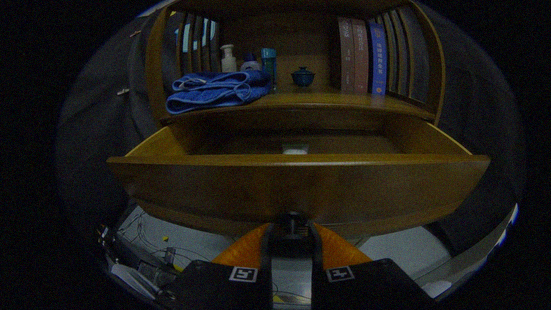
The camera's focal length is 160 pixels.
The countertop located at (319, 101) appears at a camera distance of 22.7 cm.
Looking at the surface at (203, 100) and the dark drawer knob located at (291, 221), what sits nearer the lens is the dark drawer knob located at (291, 221).
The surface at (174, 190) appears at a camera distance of 13.7 cm.
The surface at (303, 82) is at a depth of 40.3 cm.
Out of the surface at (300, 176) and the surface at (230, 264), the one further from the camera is the surface at (300, 176).
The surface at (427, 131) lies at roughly 18.5 cm from the camera.
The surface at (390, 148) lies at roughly 28.7 cm from the camera.
